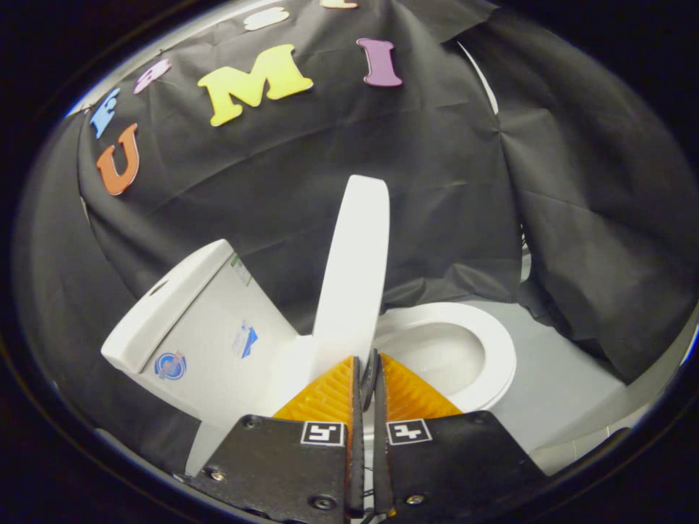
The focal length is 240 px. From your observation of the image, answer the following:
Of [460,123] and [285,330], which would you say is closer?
[285,330]

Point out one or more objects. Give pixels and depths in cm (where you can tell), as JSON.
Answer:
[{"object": "white plastic toilet lid", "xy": [353, 276], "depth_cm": 13.8}, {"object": "white ceramic cistern", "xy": [199, 327], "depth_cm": 28.4}, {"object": "white oval seat ring", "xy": [486, 346]}]

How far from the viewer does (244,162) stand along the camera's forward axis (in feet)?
2.37

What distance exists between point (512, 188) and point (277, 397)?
1138 mm

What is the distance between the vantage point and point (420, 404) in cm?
7.8

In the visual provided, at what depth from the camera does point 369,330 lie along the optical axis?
0.13 metres

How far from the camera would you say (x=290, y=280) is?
1075 mm

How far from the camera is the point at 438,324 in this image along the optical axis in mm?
469

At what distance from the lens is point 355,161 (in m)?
0.81

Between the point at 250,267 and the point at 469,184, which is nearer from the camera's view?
the point at 469,184

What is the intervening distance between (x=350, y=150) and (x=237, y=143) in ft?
1.41

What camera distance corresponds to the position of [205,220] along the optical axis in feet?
2.63

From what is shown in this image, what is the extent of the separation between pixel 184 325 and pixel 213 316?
0.07 meters

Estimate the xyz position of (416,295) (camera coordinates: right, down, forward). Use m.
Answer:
(0.343, 0.201, 1.169)

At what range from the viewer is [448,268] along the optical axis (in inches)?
42.04

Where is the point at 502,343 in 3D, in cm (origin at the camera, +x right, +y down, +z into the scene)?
(29.6, 18.5, 36.1)

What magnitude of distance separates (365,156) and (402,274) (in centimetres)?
64.9

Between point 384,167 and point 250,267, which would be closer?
point 384,167
